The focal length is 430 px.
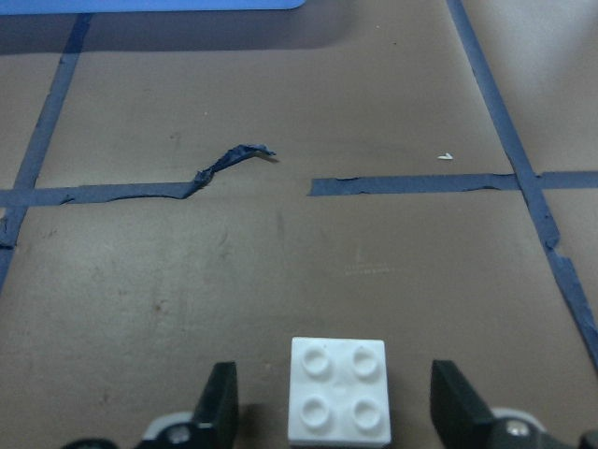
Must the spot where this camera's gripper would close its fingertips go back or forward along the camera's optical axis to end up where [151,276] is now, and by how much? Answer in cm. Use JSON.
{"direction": "forward", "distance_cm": 2.2}

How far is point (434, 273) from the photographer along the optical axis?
0.601 feet

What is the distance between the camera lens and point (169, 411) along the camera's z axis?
0.15 m

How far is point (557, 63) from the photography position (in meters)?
0.26

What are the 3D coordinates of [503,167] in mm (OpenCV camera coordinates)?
(99, -28, 214)

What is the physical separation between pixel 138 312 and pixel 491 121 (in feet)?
0.65

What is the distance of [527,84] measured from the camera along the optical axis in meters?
0.25

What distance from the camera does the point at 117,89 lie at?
0.24 m

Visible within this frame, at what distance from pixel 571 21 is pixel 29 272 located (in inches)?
13.37

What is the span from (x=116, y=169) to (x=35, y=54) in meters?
0.11

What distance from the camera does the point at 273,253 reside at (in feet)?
0.62

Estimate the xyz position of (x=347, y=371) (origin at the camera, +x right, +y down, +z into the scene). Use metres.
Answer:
(0.015, 0.048, 0.142)

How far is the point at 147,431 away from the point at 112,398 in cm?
1.9

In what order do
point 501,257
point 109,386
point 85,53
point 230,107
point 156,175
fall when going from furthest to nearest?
1. point 85,53
2. point 230,107
3. point 156,175
4. point 501,257
5. point 109,386

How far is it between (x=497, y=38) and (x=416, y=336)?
202 millimetres

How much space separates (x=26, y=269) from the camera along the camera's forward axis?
18.3 cm

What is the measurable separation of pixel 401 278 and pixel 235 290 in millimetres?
69

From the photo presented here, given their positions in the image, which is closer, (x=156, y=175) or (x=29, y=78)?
(x=156, y=175)

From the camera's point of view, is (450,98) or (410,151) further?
(450,98)

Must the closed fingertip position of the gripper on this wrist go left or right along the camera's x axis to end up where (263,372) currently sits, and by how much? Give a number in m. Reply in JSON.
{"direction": "left", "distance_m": 0.026}

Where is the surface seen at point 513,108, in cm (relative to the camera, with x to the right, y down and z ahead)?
(11.6, -6.3, 23.6)

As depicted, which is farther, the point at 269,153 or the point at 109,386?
the point at 269,153

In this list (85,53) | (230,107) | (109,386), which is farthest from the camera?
(85,53)

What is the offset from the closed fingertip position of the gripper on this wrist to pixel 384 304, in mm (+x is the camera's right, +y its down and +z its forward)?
(22, -25, 16)

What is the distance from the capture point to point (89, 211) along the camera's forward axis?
19.8 centimetres

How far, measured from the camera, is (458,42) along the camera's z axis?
26.5cm

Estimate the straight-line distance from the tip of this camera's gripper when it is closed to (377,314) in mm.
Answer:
32
